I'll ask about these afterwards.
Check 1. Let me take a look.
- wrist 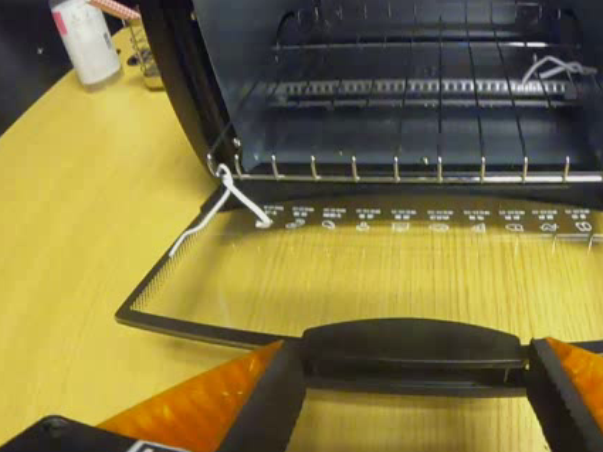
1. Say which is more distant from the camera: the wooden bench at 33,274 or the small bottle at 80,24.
The small bottle
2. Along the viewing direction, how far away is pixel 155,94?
473 mm
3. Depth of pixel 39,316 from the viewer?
299 mm
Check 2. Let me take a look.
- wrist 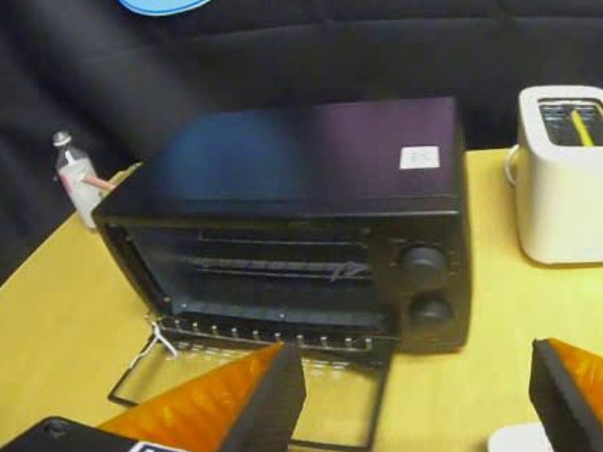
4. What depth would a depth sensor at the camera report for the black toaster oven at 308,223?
334 mm
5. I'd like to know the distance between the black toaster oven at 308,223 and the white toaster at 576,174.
267 mm
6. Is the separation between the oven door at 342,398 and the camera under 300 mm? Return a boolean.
False
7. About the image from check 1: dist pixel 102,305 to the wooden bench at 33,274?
92 mm
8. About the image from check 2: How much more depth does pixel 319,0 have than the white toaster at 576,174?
349 mm
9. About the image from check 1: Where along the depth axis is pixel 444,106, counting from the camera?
300 mm
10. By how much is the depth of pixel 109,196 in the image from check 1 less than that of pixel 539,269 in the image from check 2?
89 mm
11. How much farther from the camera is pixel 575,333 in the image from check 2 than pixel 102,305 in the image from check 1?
82 mm
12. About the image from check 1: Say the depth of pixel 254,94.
293 mm
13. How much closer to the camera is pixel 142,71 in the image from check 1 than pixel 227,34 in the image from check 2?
320 mm
